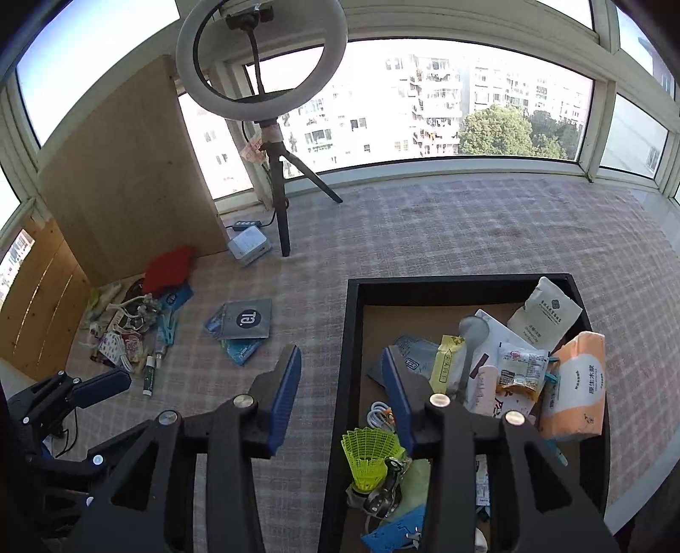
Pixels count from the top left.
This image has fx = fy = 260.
How far into the scene is the yellow shuttlecock at (369, 455), counting from the camera? 8.3 inches.
How far away does the white pouch at (546, 319) sit from the point where this was shot? 9.9 inches.
What depth would a depth sensor at the camera report for the grey pouch at (249, 319)? 14.3 inches.
Who is nearer to the camera, the grey spoon at (472, 332) or the point at (474, 234)? The grey spoon at (472, 332).
